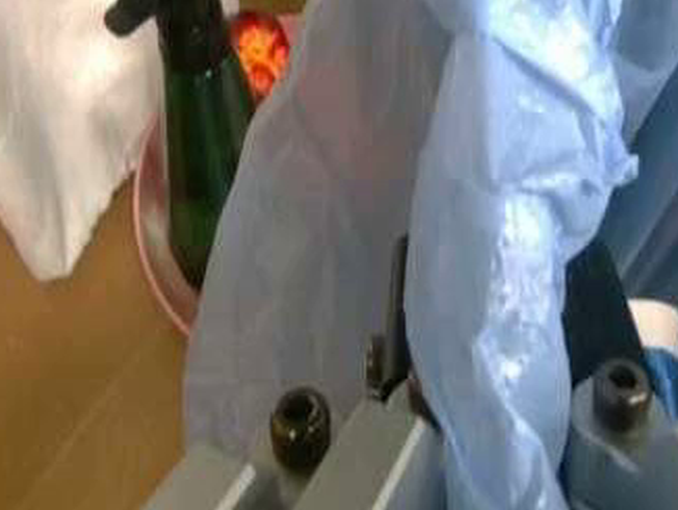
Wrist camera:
[request] Could you work out the distance between the spot at pixel (184, 144) and the green spray bottle at (204, 109)? Reply in plain English.
[reply] The distance is about 0.022 m.
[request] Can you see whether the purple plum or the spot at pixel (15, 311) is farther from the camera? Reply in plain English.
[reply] I'd need a view that shows the purple plum, and this one doesn't.
